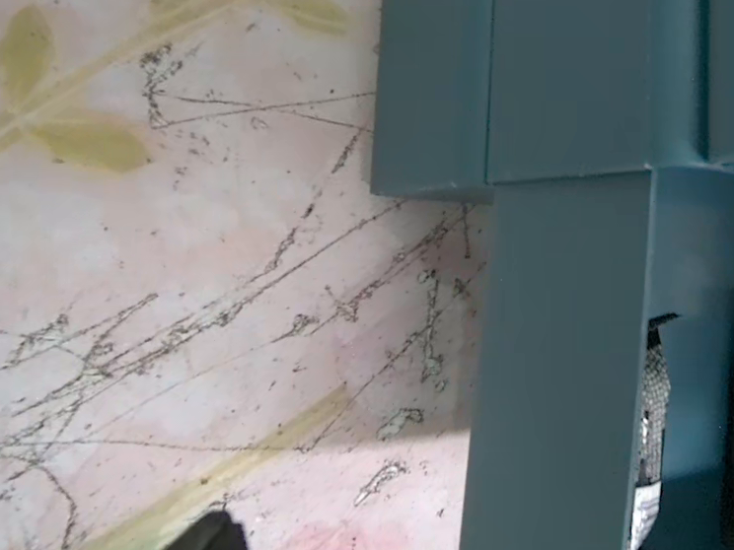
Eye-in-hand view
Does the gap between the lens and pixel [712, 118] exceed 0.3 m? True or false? false
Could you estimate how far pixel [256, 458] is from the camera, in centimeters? approximately 24.4 cm
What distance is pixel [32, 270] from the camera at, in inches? approximately 8.5 in
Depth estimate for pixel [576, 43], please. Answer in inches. approximately 5.4 in
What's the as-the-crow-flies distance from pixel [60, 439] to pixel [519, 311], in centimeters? approximately 13.4 cm
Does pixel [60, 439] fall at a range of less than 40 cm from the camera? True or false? true
